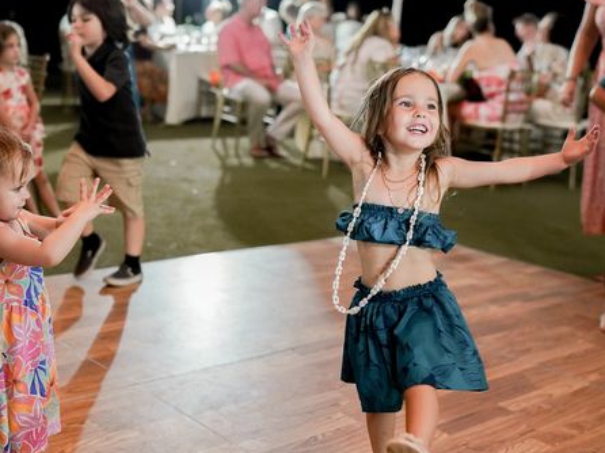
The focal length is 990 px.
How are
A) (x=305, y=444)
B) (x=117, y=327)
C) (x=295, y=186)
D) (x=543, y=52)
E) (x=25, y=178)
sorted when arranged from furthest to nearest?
(x=543, y=52) > (x=295, y=186) > (x=117, y=327) > (x=305, y=444) > (x=25, y=178)

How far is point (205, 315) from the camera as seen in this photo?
4002 mm

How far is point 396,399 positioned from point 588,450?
869 millimetres

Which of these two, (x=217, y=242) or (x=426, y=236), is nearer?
(x=426, y=236)

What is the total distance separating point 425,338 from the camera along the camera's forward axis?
2.31 meters

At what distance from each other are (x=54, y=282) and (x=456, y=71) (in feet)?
14.4

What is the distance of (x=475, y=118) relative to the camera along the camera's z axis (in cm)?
781

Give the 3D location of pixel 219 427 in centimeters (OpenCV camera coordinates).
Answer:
(-25, 60, 293)

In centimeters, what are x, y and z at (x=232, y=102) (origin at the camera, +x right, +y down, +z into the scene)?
(-72, -127, 1012)

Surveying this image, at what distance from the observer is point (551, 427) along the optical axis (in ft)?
10.1

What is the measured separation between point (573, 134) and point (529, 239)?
3.31 meters

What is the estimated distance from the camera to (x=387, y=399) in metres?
2.36

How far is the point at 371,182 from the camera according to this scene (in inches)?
94.0

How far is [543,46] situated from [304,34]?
639 centimetres

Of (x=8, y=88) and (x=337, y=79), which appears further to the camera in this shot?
(x=337, y=79)

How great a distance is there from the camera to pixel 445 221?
20.0 ft

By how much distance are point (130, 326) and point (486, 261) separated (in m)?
2.09

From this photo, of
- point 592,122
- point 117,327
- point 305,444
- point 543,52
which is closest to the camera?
point 305,444

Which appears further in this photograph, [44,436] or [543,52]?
[543,52]

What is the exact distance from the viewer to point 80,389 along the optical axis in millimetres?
3150

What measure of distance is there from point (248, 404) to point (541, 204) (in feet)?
13.9

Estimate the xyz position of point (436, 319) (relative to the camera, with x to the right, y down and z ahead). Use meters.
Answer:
(0.31, 0.22, 2.34)

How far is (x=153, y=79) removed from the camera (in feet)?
31.6
